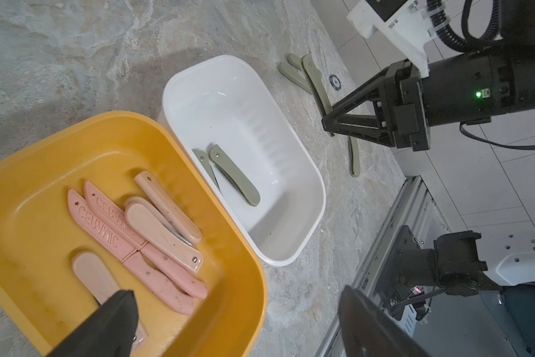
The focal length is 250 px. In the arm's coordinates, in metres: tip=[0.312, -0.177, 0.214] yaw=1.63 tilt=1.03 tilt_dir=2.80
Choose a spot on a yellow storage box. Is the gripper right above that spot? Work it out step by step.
Yellow storage box: pixel (7, 169)
Going straight down, the gripper lands at: (132, 284)
Gap right in the picture ≈ -0.107 m
Gap up in the picture ≈ 0.070 m
Picture right, in the arm's axes = (cos(yaw), sin(yaw)) = (cos(1.63), sin(1.63)) = (-0.059, 0.998)
Picture up, in the arm's axes = (-sin(yaw), cos(yaw)) = (-0.998, -0.059)
Move = gap right × picture right + gap up × picture up = -0.107 × (-0.059, 0.998) + 0.070 × (-0.998, -0.059) = (-0.064, -0.111) m
New position = tip + move = (0.312, -0.177) + (-0.064, -0.111) = (0.248, -0.288) m
Length of the move = √((-0.064)² + (-0.111)²) = 0.128 m
Lined up (within 0.02 m)? 0.128 ≥ 0.02, so no
